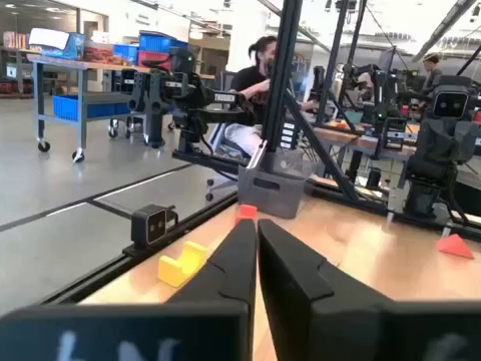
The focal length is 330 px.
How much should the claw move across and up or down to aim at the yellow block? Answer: In the plane perpendicular to the gripper's axis, the tool must move to align with the yellow block by 7.2 cm to the left and 18.4 cm down.
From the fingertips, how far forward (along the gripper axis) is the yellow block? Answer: Ignoring sideways offset, the yellow block is ahead of the fingertips along the approach axis by 23.5 cm.
